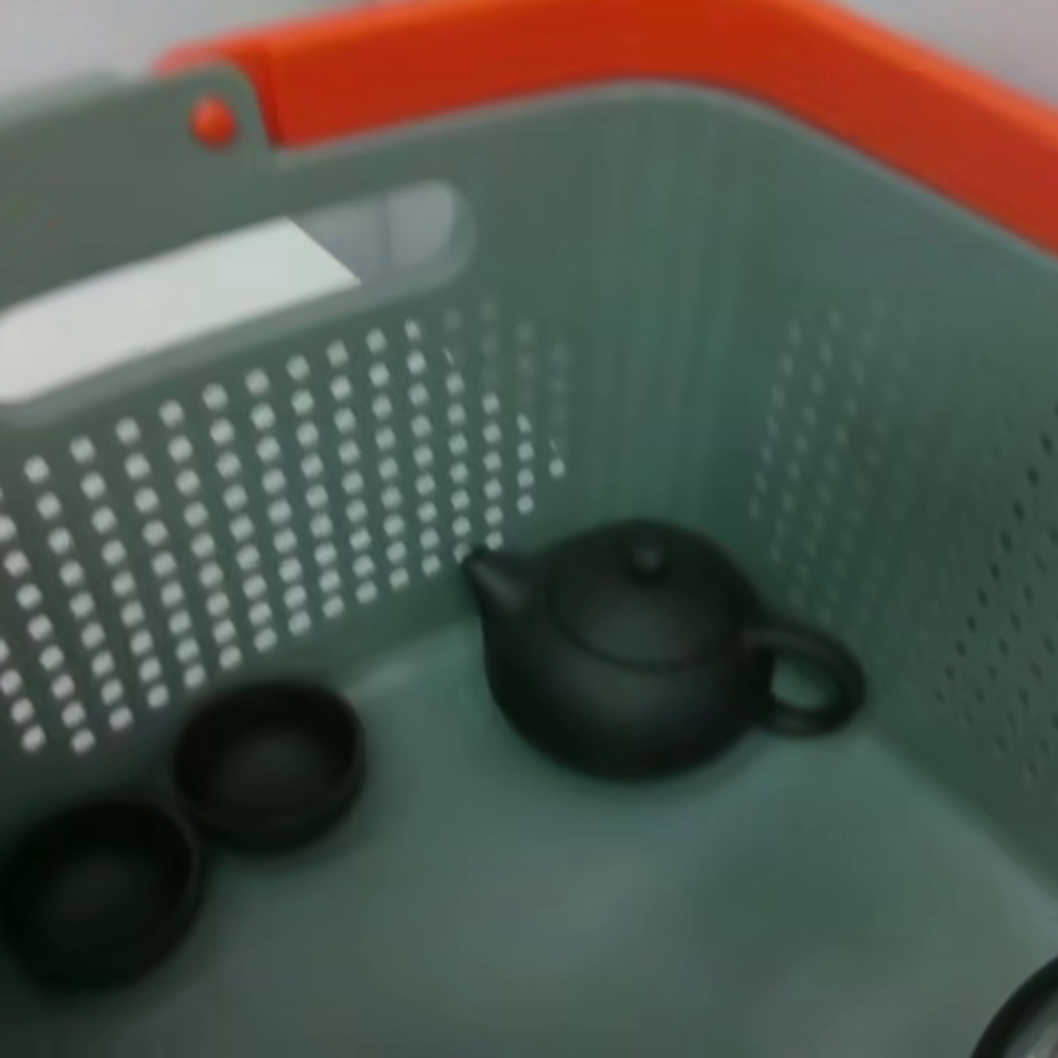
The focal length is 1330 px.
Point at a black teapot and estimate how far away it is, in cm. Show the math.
Position in the image: (635, 649)
Endpoints: (490, 679), (784, 620)
Apparent size = √((784 − 490)² + (679 − 620)²) = 300 px
Real size ≈ 8.4 cm
Depth = focal length × real size ÷ apparent size = 1330 × 8.4 ÷ 300 = 37.2 cm
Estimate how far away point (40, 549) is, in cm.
29.7
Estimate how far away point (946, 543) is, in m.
0.336
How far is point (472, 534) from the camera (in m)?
0.385
